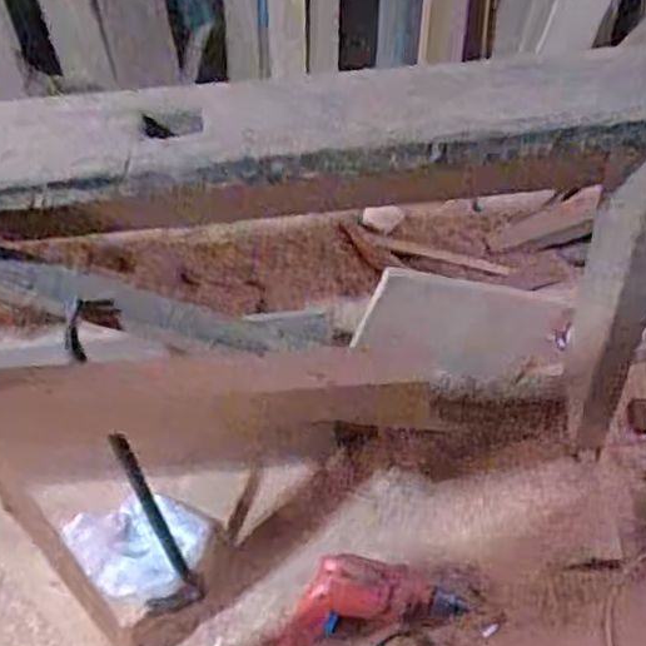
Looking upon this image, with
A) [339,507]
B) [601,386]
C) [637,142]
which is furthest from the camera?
[339,507]

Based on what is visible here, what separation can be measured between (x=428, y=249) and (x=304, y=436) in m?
0.406

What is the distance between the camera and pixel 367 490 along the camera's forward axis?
138.2 centimetres

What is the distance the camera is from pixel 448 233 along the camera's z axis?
147.5 centimetres

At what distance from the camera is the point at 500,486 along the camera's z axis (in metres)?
1.351

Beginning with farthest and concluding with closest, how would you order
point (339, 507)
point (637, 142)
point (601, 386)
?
point (339, 507), point (601, 386), point (637, 142)

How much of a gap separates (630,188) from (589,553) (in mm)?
679

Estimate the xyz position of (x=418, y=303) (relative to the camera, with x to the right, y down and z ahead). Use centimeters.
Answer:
(14.1, -2.8, 121.5)

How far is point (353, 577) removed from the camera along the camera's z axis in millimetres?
1347

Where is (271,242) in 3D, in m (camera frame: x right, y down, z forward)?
(-0.088, -0.143, 1.531)

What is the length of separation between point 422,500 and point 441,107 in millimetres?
767

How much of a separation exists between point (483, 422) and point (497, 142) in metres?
0.612

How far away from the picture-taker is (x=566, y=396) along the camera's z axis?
1285 millimetres

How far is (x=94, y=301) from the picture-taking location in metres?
1.024

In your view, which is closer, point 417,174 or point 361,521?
point 417,174

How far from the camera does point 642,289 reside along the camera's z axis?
43.16 inches

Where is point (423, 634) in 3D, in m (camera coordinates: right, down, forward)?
(0.163, 0.501, 1.332)

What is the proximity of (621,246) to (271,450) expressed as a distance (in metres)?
0.651

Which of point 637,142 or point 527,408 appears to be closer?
point 637,142

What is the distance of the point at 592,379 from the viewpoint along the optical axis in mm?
1259

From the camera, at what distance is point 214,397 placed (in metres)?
1.351

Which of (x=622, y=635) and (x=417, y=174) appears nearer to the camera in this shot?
(x=417, y=174)

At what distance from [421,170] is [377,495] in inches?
26.71
